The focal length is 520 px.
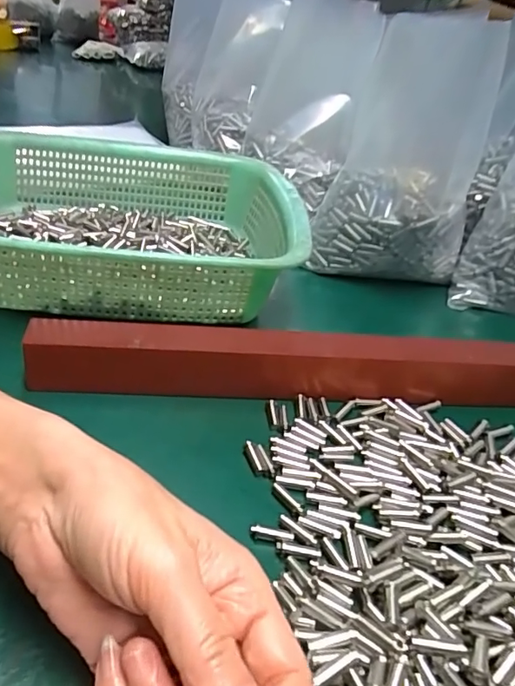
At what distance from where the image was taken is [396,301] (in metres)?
0.515

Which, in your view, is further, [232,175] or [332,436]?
[232,175]

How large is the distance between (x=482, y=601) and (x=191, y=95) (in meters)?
0.685

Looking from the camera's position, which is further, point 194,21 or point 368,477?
point 194,21

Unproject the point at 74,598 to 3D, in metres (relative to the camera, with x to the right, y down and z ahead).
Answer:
(-0.064, 0.088, 0.175)

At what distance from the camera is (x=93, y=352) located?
0.299m

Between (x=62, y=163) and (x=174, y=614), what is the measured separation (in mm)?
440

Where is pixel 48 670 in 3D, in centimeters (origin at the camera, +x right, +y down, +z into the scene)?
(-8.0, 12.4, 19.1)

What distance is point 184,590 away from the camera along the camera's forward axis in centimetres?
15.5

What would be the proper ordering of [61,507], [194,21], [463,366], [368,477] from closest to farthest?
[61,507] < [368,477] < [463,366] < [194,21]

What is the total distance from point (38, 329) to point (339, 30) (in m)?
0.417

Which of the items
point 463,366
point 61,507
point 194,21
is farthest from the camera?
point 194,21

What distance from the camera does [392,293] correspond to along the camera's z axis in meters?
0.512

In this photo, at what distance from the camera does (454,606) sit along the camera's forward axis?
0.784 feet

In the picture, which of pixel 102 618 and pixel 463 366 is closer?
pixel 102 618

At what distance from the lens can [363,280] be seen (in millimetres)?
508

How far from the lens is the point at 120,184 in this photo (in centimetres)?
50.1

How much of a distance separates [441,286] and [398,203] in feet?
0.340

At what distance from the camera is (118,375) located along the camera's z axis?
31.3 cm

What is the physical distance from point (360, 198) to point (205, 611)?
0.394 m

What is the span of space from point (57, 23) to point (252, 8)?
3.405 feet

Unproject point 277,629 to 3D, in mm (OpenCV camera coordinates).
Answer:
(6, 95, 176)

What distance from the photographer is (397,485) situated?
298mm
